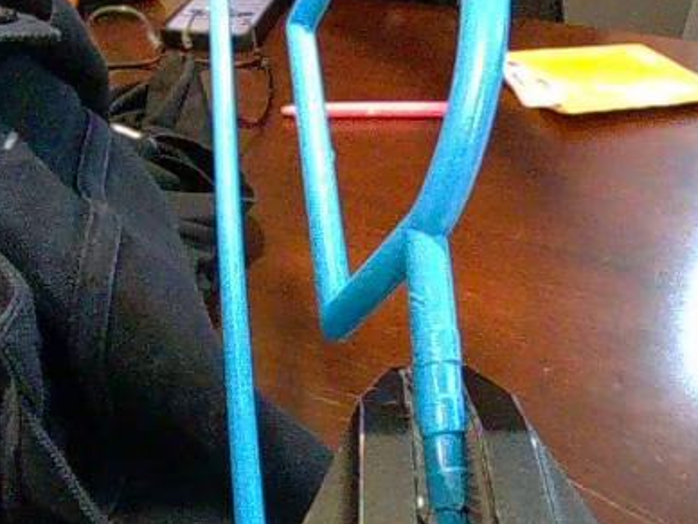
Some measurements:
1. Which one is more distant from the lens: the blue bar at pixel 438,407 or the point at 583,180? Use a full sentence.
Between the blue bar at pixel 438,407 and the point at 583,180, the greater distance from the camera belongs to the point at 583,180.
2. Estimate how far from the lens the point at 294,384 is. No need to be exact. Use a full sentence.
The camera sees the point at 294,384 at a depth of 0.28 meters.
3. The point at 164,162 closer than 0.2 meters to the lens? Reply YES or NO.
NO
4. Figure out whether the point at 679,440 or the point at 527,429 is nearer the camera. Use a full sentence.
In the depth comparison of the point at 527,429 and the point at 679,440, the closer one is the point at 527,429.
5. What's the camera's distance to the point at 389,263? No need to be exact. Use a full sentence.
Relative to the camera, the point at 389,263 sits at a depth of 0.11 meters.
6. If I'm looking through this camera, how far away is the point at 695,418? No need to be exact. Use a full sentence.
Along the camera's viewing axis, the point at 695,418 is 0.27 meters out.
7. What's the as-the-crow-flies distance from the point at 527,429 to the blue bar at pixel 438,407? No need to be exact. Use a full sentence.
Measured point to point, the point at 527,429 and the blue bar at pixel 438,407 are 0.01 meters apart.
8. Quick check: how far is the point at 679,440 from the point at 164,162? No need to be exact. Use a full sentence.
The distance from the point at 679,440 to the point at 164,162 is 0.27 meters.
